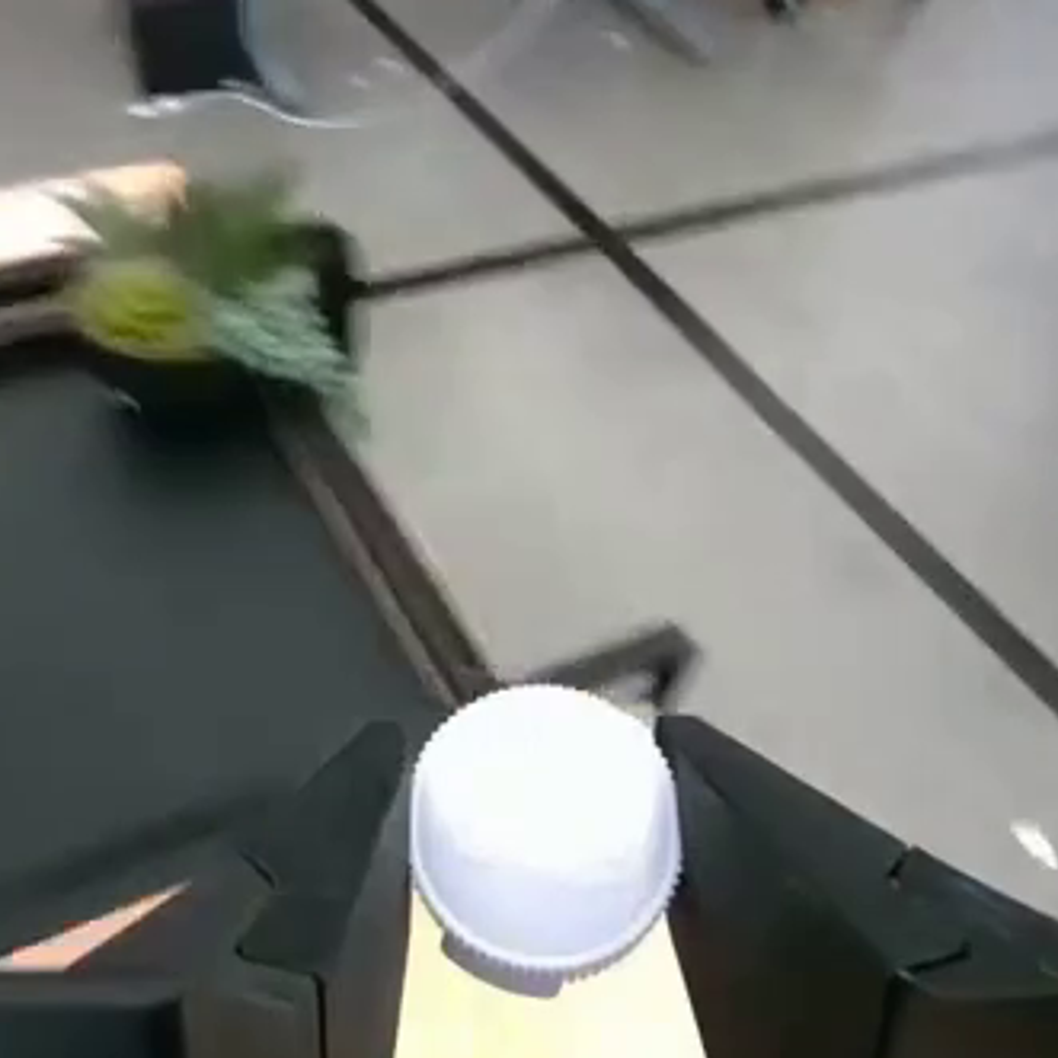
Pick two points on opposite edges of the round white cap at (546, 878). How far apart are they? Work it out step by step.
Actual size ≈ 2.8 cm
Opposite edges: (546, 685), (546, 992)
Size in the image = 992 − 685 = 307 px
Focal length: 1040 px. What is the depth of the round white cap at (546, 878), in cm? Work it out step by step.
Distance = focal length × actual size ÷ size in the image = 1040 × 2.8 ÷ 307 = 9.5 cm
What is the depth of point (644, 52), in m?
2.85
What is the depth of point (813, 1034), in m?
0.07
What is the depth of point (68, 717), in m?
0.45
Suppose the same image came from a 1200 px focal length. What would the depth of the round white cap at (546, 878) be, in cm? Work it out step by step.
Distance = focal length × actual size ÷ size in the image = 1200 × 2.8 ÷ 307 = 10.9 cm
